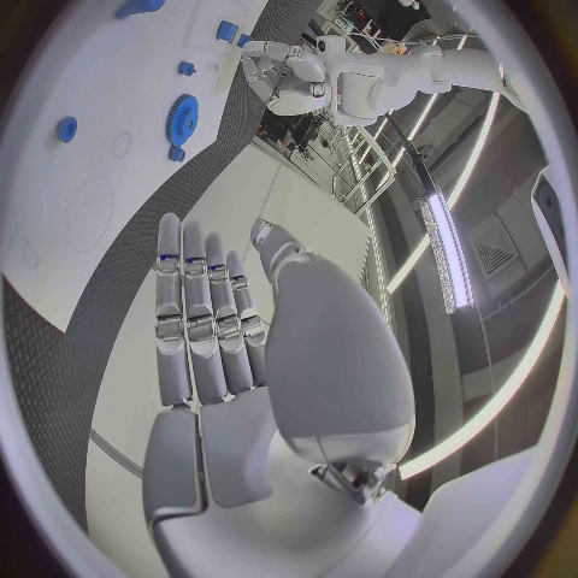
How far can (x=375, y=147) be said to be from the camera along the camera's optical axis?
3.510 ft

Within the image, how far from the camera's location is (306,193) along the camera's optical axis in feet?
4.069

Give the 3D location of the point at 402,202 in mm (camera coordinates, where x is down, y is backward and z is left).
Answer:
(-1281, -2381, -2202)

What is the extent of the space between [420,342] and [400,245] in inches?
50.91

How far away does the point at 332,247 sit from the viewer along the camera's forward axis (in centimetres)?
128.2

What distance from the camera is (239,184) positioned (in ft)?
3.852

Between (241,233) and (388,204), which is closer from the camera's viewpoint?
(241,233)

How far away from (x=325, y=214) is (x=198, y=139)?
1163 mm

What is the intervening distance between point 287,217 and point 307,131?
1.069 m

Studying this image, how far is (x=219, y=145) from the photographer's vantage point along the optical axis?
35.0 centimetres

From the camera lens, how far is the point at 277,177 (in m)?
1.233

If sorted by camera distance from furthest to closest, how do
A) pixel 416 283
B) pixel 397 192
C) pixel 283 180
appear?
pixel 397 192 > pixel 416 283 > pixel 283 180

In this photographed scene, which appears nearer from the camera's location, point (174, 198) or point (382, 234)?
point (174, 198)

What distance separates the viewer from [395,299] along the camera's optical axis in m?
2.209

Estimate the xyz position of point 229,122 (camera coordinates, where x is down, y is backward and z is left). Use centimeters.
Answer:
(-33.6, -31.4, 13.6)

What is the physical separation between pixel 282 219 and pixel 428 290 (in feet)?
7.185

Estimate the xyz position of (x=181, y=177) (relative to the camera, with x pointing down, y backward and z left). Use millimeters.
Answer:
(-179, -259, 204)

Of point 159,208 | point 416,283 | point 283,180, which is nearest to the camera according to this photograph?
point 159,208

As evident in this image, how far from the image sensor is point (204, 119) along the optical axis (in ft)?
0.698

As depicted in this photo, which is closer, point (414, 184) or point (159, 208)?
point (159, 208)

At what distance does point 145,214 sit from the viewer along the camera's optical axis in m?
0.198

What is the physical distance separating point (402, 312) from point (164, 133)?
9.102 feet

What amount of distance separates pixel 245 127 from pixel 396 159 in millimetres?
3221
